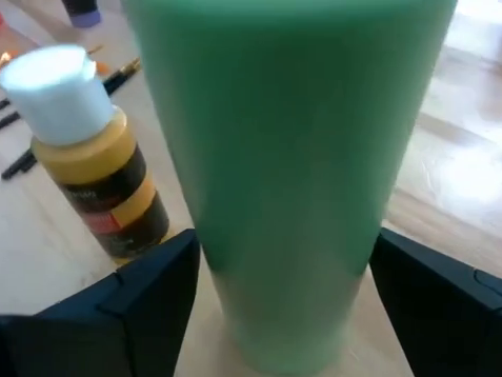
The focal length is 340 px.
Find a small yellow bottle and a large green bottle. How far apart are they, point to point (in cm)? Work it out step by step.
Small yellow bottle: pixel (87, 153), depth ≈ 11.3 cm
Large green bottle: pixel (288, 78), depth ≈ 4.3 cm
Offset in the image plane ≈ 6.1 cm
Depth offset = 11.3 - 4.3 = 7.0 cm
Straight-line distance = sqrt(offset in the image plane^2 + depth offset^2) = sqrt(6.1^2 + 7.0^2) = 9.3 cm
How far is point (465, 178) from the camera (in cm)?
19.3
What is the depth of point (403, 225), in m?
0.17
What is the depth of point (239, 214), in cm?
6.5
